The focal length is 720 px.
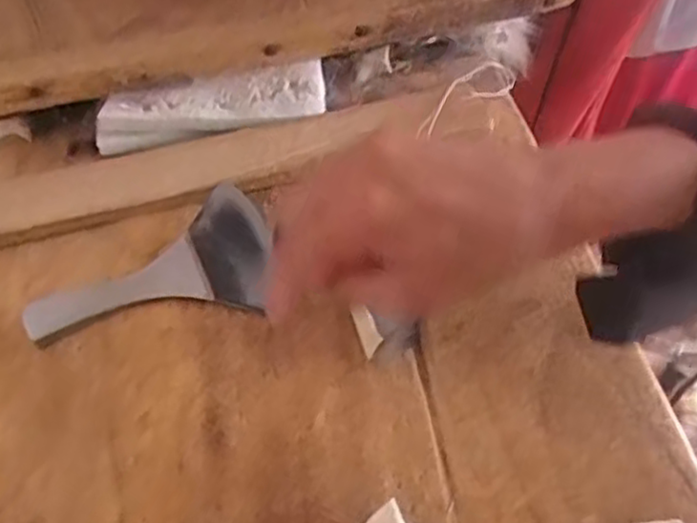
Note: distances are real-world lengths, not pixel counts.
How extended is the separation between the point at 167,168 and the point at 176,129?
0.101ft

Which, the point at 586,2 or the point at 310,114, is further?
the point at 586,2

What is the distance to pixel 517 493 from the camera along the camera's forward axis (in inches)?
12.81

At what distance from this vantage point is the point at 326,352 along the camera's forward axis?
0.372 m

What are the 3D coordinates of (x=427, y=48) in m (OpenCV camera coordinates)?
(0.056, -0.152, 0.509)

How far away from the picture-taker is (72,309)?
39.6 centimetres

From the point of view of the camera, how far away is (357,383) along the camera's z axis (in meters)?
0.365

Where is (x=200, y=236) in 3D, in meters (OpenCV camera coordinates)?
(-0.086, -0.015, 0.417)

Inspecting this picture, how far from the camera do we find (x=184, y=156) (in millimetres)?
455

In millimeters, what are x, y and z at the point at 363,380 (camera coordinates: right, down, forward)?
(8, 61, 366)

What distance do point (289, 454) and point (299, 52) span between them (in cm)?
28.6

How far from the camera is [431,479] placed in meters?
0.334

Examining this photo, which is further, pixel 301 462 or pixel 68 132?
pixel 68 132

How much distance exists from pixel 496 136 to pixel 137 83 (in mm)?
242

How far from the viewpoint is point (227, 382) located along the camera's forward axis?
1.211 feet

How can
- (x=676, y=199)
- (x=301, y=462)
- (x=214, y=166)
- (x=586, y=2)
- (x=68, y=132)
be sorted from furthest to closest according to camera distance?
1. (x=586, y=2)
2. (x=68, y=132)
3. (x=214, y=166)
4. (x=301, y=462)
5. (x=676, y=199)

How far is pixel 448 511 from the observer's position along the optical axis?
1.066 ft

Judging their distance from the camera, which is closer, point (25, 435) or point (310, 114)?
point (25, 435)

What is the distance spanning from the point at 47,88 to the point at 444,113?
0.267 meters

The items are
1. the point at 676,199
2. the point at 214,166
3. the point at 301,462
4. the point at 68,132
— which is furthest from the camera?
the point at 68,132

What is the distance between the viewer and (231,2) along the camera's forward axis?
1.697 ft

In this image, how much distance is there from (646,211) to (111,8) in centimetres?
42.1

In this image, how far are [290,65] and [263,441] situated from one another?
10.48 inches
